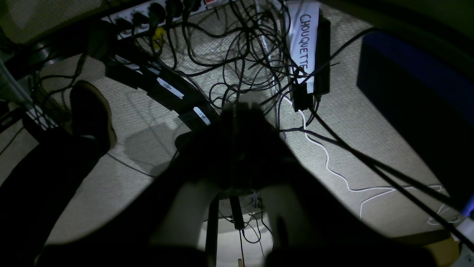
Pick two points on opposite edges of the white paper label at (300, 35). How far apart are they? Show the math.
Real size ~ 7.7 cm
Edges: (288, 35), (316, 37)
Apparent size = sqrt((316 - 288)**2 + (37 - 35)**2) = 28 px
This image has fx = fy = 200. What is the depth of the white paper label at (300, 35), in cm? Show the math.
Depth = focal length * real size / apparent size = 200 * 7.7 / 28 = 55.0 cm
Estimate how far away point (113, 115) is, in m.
0.789
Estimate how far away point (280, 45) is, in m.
0.609
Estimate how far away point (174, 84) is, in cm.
67.6
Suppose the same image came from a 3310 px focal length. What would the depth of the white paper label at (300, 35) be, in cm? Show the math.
Depth = focal length * real size / apparent size = 3310 * 7.7 / 28 = 910.2 cm
